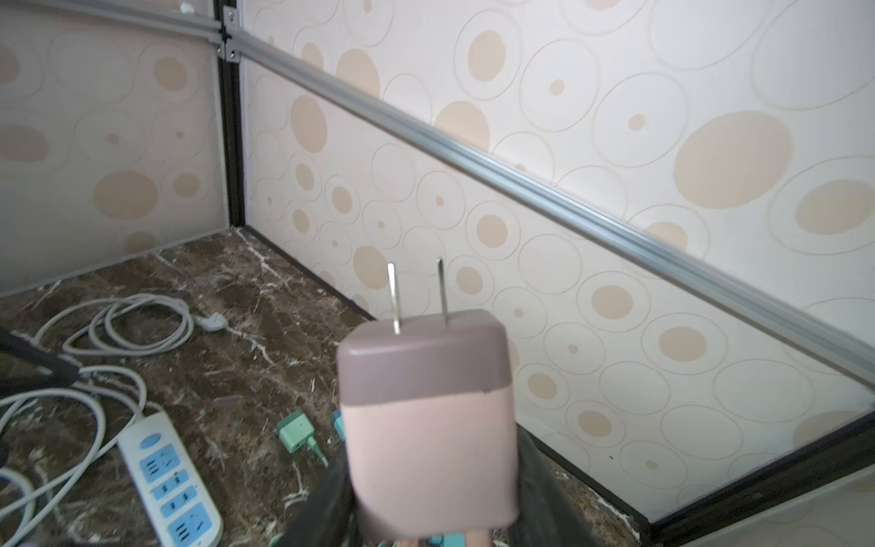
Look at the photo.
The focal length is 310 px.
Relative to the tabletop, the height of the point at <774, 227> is 19.7 inches.
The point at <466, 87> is 19.6 inches above the tabletop.
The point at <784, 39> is 25.6 inches above the tabletop.
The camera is 21.2 inches above the tabletop.
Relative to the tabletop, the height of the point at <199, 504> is 1.1 inches.
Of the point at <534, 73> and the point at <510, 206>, the point at <510, 206> is lower.
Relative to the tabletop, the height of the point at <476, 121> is 18.2 inches.
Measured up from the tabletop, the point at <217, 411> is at 0.0 inches.
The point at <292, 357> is 0.0 inches above the tabletop.
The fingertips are 17.6 inches off the tabletop.
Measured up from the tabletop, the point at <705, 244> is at 17.8 inches.
